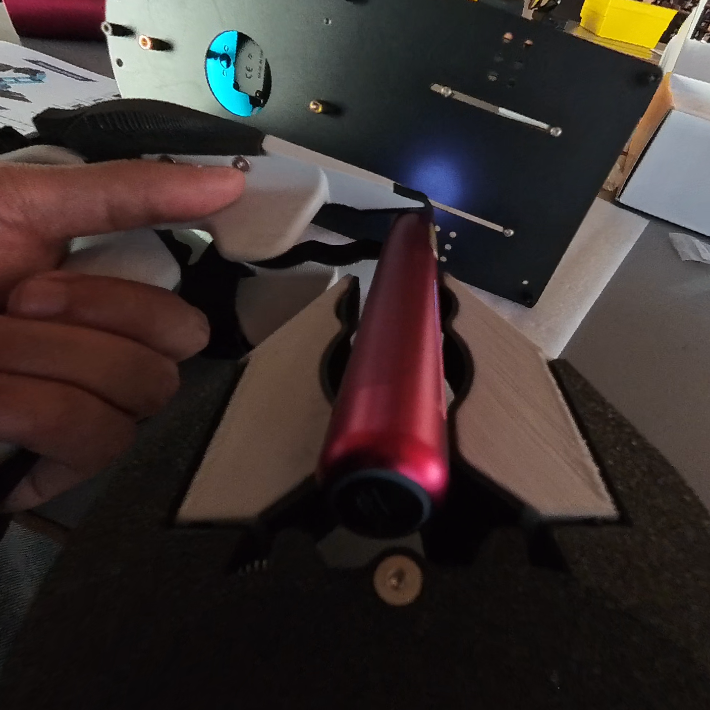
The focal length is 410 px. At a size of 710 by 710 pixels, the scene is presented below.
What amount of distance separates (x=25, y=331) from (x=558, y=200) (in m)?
0.221

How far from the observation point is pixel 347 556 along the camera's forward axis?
14.4 cm

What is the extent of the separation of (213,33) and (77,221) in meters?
0.158

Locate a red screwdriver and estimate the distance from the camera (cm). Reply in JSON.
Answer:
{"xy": [390, 386], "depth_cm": 7.1}

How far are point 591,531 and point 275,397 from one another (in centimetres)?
6.1

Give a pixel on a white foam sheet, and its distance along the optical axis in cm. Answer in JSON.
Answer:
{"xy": [594, 270], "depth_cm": 27.1}

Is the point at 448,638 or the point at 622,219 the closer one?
the point at 448,638

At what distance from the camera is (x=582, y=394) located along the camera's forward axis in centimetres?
8.0

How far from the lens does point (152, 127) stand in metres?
0.139

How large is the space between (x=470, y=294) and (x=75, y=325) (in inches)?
4.23

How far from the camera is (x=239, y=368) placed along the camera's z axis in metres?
0.096

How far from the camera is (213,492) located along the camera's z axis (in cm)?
7.2

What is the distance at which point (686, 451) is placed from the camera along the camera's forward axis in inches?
7.08

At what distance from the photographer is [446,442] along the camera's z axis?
7.0 cm

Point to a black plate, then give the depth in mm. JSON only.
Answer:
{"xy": [390, 55], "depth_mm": 189}

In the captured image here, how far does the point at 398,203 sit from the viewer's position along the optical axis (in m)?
0.155

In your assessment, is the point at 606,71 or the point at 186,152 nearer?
the point at 186,152

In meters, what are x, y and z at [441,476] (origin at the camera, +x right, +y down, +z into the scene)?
(0.014, 0.019, 0.064)

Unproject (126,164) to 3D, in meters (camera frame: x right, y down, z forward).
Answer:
(-0.066, -0.057, 0.125)

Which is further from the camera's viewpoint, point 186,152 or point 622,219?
point 622,219
